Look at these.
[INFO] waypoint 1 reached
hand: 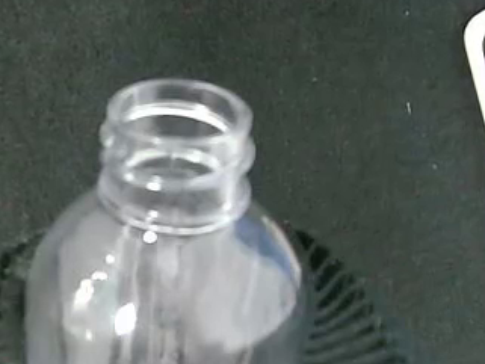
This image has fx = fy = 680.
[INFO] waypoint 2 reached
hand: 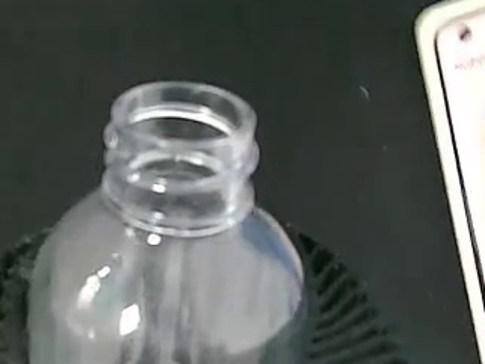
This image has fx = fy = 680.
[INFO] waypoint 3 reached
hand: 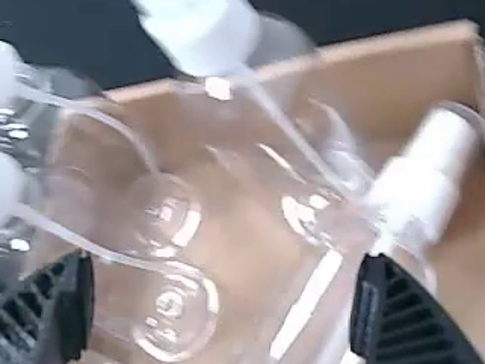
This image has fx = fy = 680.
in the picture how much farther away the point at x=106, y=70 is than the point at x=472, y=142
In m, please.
About 0.093 m
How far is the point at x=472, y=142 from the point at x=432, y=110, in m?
About 0.017 m
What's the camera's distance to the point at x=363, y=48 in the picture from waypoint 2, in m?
About 0.229 m
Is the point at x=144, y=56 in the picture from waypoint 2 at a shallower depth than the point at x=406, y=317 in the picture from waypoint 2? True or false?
True
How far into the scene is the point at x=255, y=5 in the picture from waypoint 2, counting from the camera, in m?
About 0.217 m
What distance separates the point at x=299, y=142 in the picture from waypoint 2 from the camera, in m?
About 0.230 m
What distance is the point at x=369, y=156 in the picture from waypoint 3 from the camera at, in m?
About 0.255 m
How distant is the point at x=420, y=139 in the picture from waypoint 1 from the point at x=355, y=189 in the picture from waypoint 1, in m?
About 0.024 m
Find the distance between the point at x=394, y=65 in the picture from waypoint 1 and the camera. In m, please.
About 0.206 m
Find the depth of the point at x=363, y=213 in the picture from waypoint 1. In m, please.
About 0.212 m
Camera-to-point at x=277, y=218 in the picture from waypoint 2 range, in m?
About 0.234 m
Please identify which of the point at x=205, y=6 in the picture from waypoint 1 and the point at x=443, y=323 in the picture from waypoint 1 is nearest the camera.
The point at x=205, y=6 in the picture from waypoint 1
